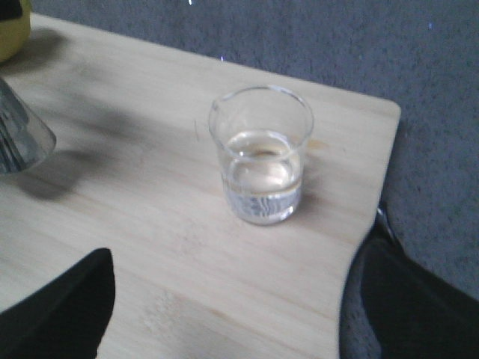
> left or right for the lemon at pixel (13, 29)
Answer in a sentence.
To center on the lemon at pixel (13, 29), the arm must translate left.
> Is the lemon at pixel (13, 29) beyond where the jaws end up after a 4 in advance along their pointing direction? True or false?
true
